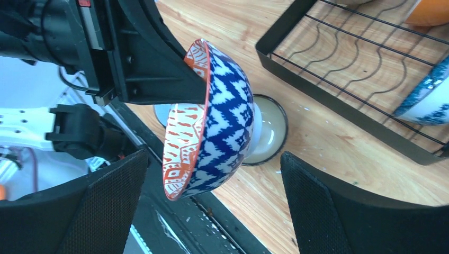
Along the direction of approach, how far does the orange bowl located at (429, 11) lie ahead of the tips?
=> 0.211 metres
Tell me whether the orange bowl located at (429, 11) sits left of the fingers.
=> no
